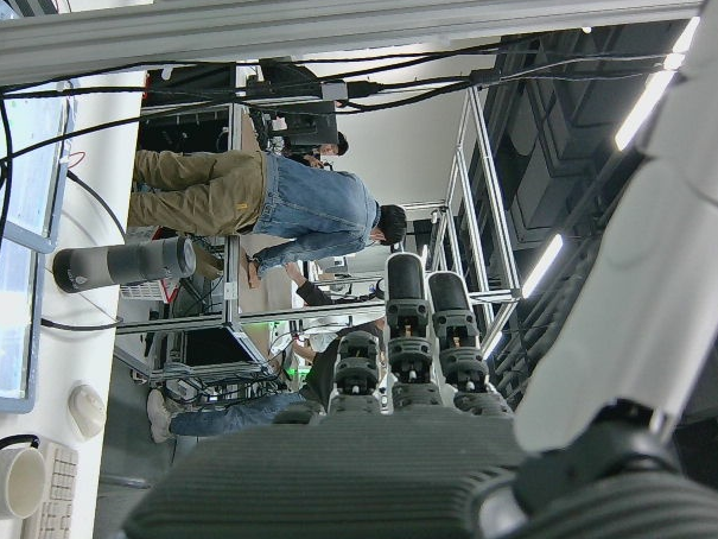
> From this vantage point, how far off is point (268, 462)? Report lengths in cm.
11.8 centimeters
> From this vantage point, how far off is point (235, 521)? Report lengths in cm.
10.6 centimeters
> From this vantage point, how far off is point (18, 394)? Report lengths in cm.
77.7 centimeters
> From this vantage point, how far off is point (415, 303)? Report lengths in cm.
24.2 centimeters
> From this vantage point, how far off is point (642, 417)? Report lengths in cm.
10.6 centimeters
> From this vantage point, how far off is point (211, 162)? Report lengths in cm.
235.8 centimeters
